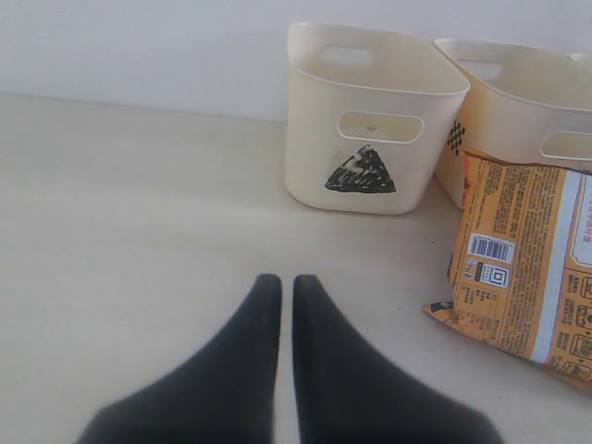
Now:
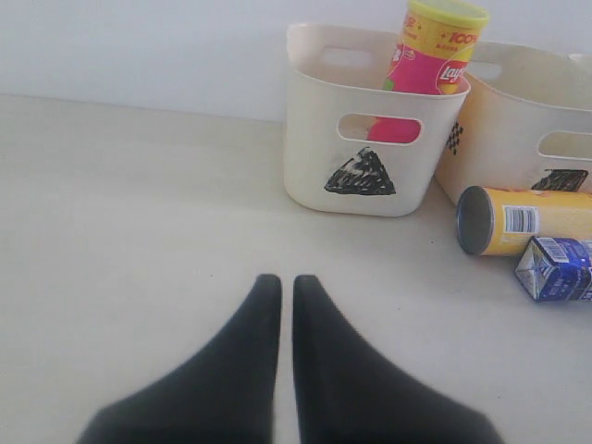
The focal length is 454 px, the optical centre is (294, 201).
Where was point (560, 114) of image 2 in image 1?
[561, 113]
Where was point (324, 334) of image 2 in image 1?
on the gripper
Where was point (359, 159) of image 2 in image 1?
[359, 157]
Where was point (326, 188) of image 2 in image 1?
[326, 186]
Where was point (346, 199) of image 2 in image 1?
[347, 197]
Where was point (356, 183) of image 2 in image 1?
[356, 181]
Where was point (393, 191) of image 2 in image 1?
[393, 190]
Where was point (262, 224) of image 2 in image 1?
[262, 222]
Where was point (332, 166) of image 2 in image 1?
[333, 165]
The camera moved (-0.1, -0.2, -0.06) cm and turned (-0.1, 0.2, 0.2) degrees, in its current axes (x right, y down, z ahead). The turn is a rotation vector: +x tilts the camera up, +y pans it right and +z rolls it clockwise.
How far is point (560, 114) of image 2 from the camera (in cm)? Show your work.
Match in image 1: (561, 113)
Lens distortion: small
With the camera's turn undone = (561, 113) rotated by (0.1, -0.2, -0.2) degrees = (559, 111)
Parallax in y = 111 − 114 = -3 px, too small to triangulate
Depth by eye ≈ 40.9 cm
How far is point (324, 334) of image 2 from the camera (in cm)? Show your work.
Match in image 1: it moves with the camera, so can't triangulate
Depth by eye ≈ 8.2 cm
